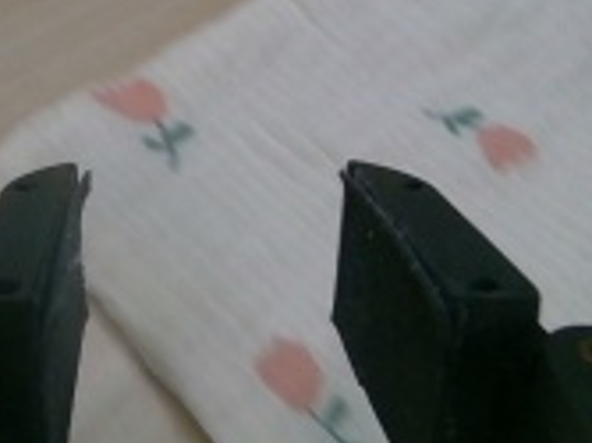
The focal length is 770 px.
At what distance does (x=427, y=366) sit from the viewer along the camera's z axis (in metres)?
0.080

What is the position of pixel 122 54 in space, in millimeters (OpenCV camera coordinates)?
(-46, -44, 197)

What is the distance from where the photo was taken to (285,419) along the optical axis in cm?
16.3

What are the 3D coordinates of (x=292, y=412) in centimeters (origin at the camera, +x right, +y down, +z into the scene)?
(-0.1, 3.9, 16.4)

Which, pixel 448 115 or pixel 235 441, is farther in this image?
pixel 448 115

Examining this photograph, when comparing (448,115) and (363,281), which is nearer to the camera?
(363,281)

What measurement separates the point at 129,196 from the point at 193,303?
0.030 metres

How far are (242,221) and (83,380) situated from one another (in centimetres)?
5.4

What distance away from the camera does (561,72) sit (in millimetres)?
247

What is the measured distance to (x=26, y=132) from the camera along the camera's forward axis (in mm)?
176

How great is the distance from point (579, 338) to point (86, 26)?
159mm

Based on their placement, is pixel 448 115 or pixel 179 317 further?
pixel 448 115

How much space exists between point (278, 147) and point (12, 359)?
0.442 ft

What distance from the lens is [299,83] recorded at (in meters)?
0.212

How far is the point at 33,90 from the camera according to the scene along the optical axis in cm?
18.3

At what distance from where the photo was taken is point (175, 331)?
0.539 ft

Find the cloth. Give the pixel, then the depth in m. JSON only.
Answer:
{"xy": [522, 108], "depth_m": 0.234}

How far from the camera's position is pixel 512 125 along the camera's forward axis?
9.00 inches
